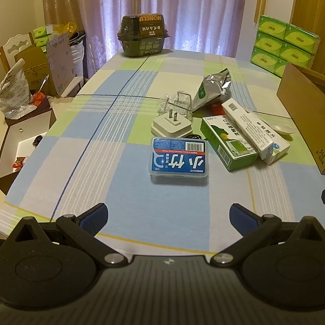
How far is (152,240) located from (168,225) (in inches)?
1.17

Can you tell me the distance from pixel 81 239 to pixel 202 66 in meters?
0.684

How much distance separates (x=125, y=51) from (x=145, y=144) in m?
0.507

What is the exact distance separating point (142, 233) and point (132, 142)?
168mm

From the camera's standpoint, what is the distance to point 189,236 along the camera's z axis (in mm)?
222

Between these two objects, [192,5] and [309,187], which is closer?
[309,187]

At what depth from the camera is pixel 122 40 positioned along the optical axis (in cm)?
57.3

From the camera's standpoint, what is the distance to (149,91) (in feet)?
1.505

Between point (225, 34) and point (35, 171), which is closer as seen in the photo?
point (35, 171)

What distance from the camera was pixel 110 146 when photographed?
12.76 inches

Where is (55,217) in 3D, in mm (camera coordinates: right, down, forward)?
(-154, 78, 228)

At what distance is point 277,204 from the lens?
9.83 inches

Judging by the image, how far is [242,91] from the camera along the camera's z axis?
48.8 centimetres

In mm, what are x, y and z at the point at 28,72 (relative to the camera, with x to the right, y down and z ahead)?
(-844, -554, 836)

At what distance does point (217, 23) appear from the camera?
3.870 ft

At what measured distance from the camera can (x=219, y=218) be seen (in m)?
0.238

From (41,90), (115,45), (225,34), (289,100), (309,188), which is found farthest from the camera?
(115,45)
